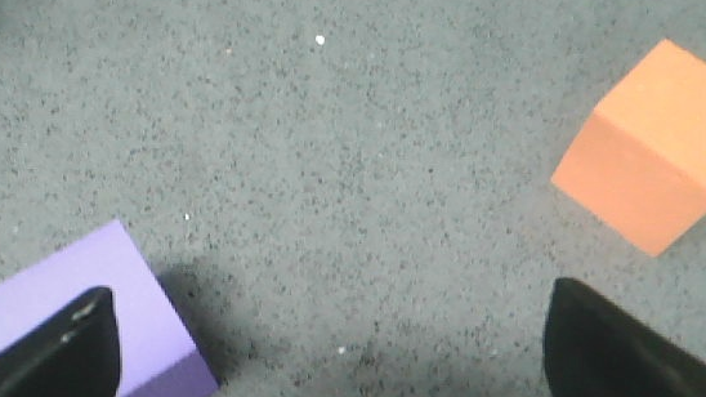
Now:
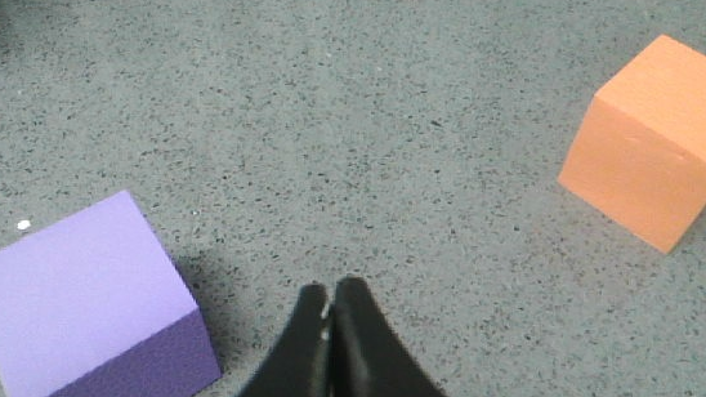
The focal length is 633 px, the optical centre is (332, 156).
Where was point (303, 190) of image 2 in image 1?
[296, 191]
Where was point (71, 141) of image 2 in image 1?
[56, 138]
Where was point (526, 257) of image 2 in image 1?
[517, 261]
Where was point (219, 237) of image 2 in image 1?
[213, 243]
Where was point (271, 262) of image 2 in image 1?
[265, 269]
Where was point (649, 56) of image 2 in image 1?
[650, 62]
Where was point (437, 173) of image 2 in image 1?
[430, 172]
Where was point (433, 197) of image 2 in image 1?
[426, 199]
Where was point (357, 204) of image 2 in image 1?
[350, 206]
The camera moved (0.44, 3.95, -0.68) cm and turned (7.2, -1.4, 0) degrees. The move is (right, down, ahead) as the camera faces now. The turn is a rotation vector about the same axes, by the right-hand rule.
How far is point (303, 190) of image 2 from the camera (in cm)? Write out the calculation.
In image 1: (296, 191)
Lens distortion: small
With the camera's turn undone = (296, 191) rotated by (-7.2, 1.4, 0) degrees = (311, 272)
Parallax in y = 272 − 190 = 82 px
Pixels from centre = 272 − 156 = 116 px
Depth = (focal length × move down − pixels from centre × move ahead) ÷ parallax = (633 × 3.95 − 116 × (-0.68)) ÷ 82 = (2500.35 − (-78.88)) ÷ 82 = 2579.23 ÷ 82 = 31.5 cm
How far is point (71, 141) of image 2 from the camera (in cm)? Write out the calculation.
In image 1: (56, 138)
Lens distortion: small
With the camera's turn undone = (56, 138) rotated by (-7.2, 1.4, 0) degrees = (73, 218)
Parallax in y = 218 − 141 = 77 px
Pixels from centre = 218 − 156 = 62 px
Depth = (focal length × move down − pixels from centre × move ahead) ÷ parallax = (633 × 3.95 − 62 × (-0.68)) ÷ 77 = (2500.35 − (-42.16)) ÷ 77 = 2542.51 ÷ 77 = 33.0 cm
